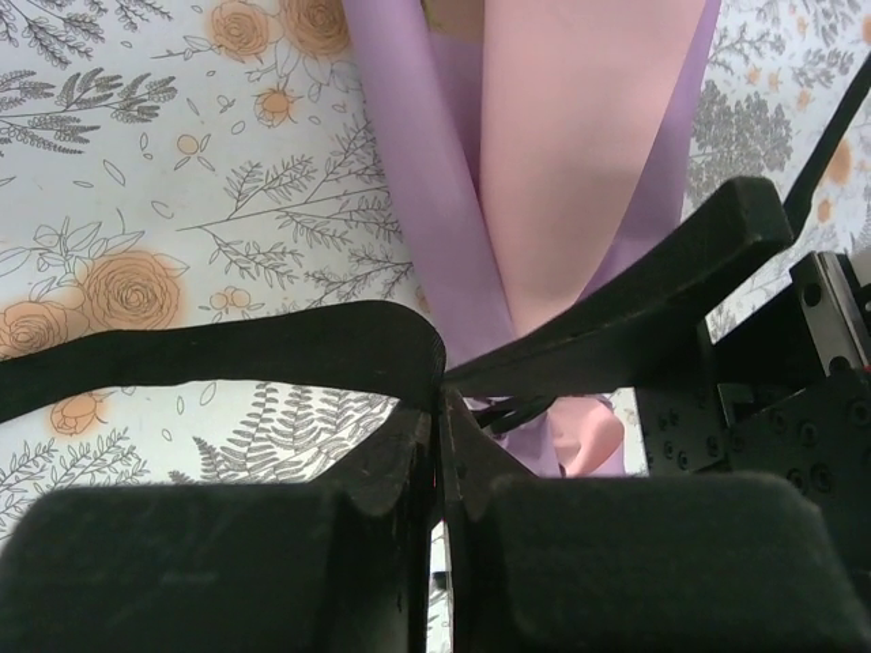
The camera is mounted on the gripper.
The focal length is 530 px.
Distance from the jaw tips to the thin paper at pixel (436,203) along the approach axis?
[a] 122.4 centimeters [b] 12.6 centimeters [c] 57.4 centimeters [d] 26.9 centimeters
b

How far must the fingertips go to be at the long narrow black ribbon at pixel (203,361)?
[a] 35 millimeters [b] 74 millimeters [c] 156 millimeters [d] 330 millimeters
c

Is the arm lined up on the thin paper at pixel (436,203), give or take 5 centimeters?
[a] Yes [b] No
a

